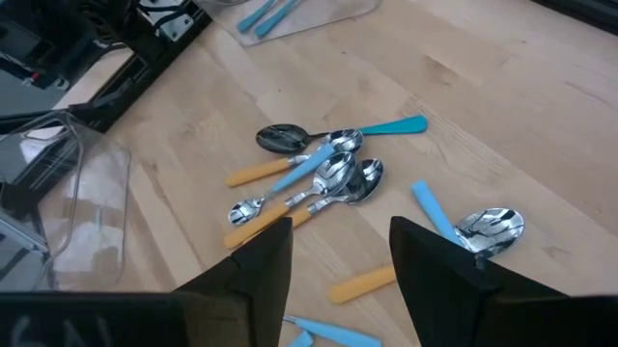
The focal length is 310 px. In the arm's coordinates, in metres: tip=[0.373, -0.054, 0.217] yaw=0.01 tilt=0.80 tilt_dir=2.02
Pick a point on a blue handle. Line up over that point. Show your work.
Blue handle: at (410, 125)
Going straight down, the gripper lands at: (412, 265)
Gap right in the image: about 0.012 m
Gap up in the image: about 0.149 m
Image right, in the arm's axes = (cos(yaw), sin(yaw)) = (cos(0.01), sin(0.01)) = (1.000, 0.010)
Image up, in the arm's axes = (-sin(yaw), cos(yaw)) = (-0.010, 1.000)
Move = gap right * image right + gap up * image up = 0.012 * (1.000, 0.010) + 0.149 * (-0.010, 1.000) = (0.011, 0.149) m
Goal = tip + move = (0.373, -0.054) + (0.011, 0.149) = (0.384, 0.095) m
Length of the move = sqrt(0.011^2 + 0.149^2) = 0.149 m
Lined up to begin with (within 0.02 m)? 0.149 >= 0.02, so no
